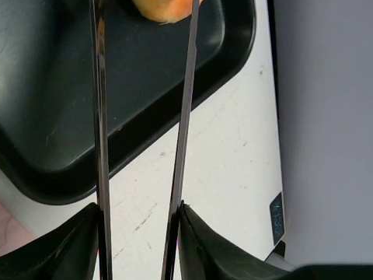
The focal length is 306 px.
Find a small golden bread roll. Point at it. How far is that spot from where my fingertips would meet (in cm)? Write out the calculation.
Where the fingertips would meet: pixel (138, 209), depth ≈ 14.9 cm
Small golden bread roll: pixel (162, 3), depth ≈ 19.1 cm
Forward = object depth − fingertip depth = 19.1 − 14.9 = 4.2 cm
Right of the fingertips ≈ 1.4 cm
Down from the fingertips ≈ -12.5 cm
Straight-line distance = √(forward² + right² + down²) = √(4.2² + 1.4² + (-12.5)²) = 13.3 cm
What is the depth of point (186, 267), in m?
0.110
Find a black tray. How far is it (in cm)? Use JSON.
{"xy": [4, 78], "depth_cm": 17.3}
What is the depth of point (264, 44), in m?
0.322
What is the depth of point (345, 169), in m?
0.379
